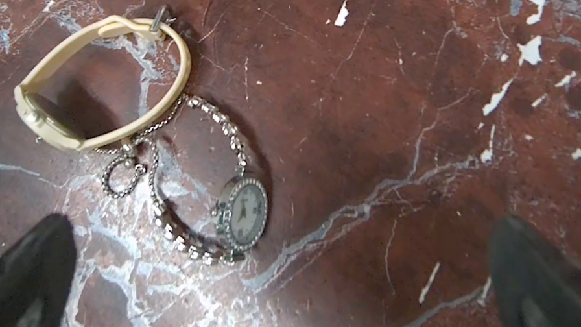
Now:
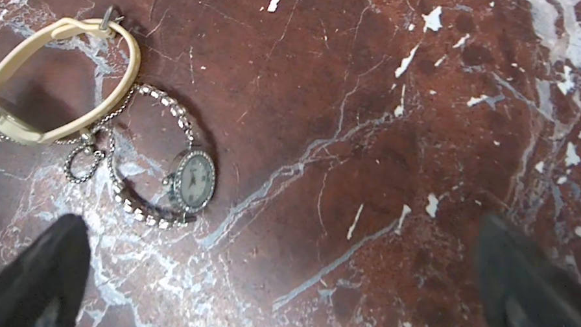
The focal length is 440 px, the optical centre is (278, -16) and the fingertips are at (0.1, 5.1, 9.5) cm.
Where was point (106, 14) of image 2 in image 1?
[158, 15]
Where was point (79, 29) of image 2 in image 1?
[127, 28]
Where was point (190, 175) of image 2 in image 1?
[241, 206]
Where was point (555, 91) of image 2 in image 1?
out of view
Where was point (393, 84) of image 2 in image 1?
[480, 123]
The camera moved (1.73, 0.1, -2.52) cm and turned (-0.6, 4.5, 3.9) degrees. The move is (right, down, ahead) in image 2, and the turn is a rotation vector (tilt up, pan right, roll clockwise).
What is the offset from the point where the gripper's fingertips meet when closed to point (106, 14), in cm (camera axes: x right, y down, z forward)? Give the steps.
Same point in image 1: (158, 15)
Lens distortion: small
With the camera's turn undone = (158, 15) rotated by (0.6, -4.5, -3.9) degrees = (122, 21)
Disparity in x = 122 - 106 = 16 px
Pixels from centre = 122 - 278 = -156 px
Depth = (focal length * move right - pixels from centre * move ahead) / disparity = (440 * 1.73 - (-156) * (-2.52)) / 16 = (761.2 - 393.12) / 16 = 368.08 / 16 = 23.0 cm
Right of the camera = (x - centre x) * depth / focal length = (106 - 278) * 23.0 / 440 = -9.0 cm
Down from the camera = (y - centre y) * depth / focal length = (14 - (-16)) * 23.0 / 440 = 1.6 cm
From the fingertips = (right, down, depth) - fingertips = (-9.0, 1.6, 23.0) - (0.1, 5.1, 9.5) = (-9.1, -3.5, 13.5) cm
Between the fingers? no
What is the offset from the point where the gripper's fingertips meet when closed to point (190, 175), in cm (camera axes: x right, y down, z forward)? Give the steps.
Same point in image 1: (241, 206)
Lens distortion: small
With the camera's turn undone = (241, 206) rotated by (0.6, -4.5, -3.9) degrees = (221, 205)
Disparity in x = 221 - 190 = 31 px
Pixels from centre = 221 - 278 = -57 px
Depth = (focal length * move right - pixels from centre * move ahead) / disparity = (440 * 1.73 - (-57) * (-2.52)) / 31 = (761.2 - 143.64) / 31 = 617.56 / 31 = 19.9 cm
Right of the camera ~ -4.0 cm
Down from the camera ~ 8.0 cm
From the fingertips = (right, down, depth) - fingertips = (-4.0, 8.0, 19.9) - (0.1, 5.1, 9.5) = (-4.1, 2.9, 10.4) cm
Between the fingers? no
